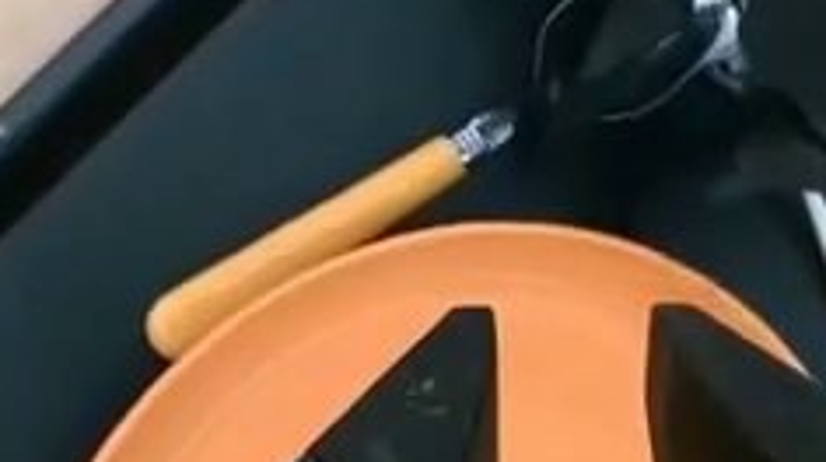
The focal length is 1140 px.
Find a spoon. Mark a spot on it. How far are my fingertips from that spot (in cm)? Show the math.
Where the fingertips would meet: pixel (576, 366), depth: about 11.0 cm
Spoon: pixel (306, 243), depth: about 30.5 cm
Ahead = object depth - fingertip depth = 30.5 - 11.0 = 19.5 cm
Right of the fingertips: about -5.4 cm
Down from the fingertips: about 0.1 cm
Straight-line distance = sqrt(ahead^2 + right^2 + down^2) = sqrt(19.5^2 + (-5.4)^2 + 0.1^2) = 20.2 cm
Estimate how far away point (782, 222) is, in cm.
37.1
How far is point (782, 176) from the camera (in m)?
0.306
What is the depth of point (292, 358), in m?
0.294
